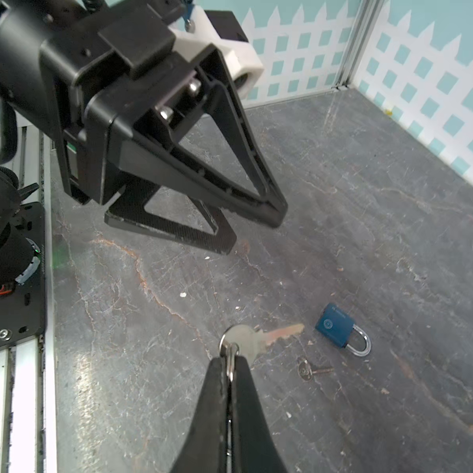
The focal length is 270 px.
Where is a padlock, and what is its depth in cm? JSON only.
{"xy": [336, 326], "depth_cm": 31.9}
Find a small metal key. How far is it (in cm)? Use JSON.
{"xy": [307, 371], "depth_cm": 30.1}
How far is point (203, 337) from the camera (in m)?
0.318
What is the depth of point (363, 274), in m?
0.375
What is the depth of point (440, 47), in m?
0.518
